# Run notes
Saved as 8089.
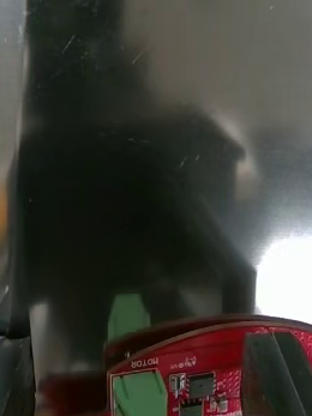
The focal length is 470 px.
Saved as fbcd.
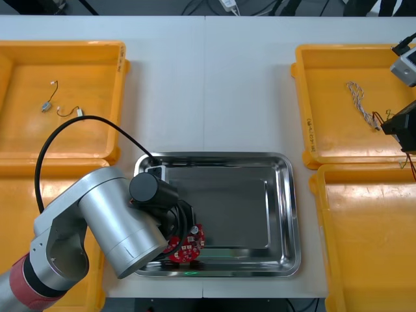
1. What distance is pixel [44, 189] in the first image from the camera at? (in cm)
Approx. 8.9 cm
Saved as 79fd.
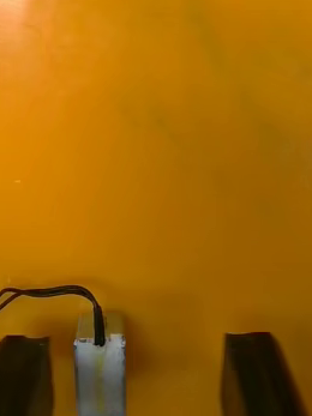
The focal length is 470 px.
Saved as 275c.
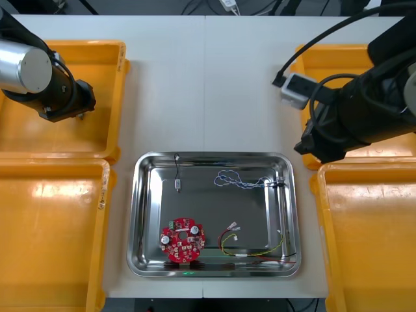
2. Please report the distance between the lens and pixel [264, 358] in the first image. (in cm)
Approx. 9.6 cm
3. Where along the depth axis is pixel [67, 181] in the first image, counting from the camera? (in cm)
Approx. 8.9 cm
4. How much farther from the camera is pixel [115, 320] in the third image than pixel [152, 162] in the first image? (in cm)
2.4 cm
